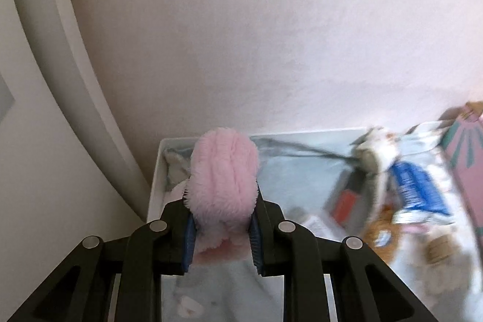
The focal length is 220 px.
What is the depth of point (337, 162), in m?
0.270
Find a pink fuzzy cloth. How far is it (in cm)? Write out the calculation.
Location: (221, 188)
Edges: (185, 194), (256, 196)
Span in the image = √((256 − 185)² + (196 − 194)²) = 71 px
Real span ≈ 3.1 cm
Distance from the camera = focal length × real span / span in the image = 220 × 3.1 / 71 = 9.6 cm
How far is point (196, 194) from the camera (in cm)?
9.4
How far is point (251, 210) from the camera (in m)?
0.093
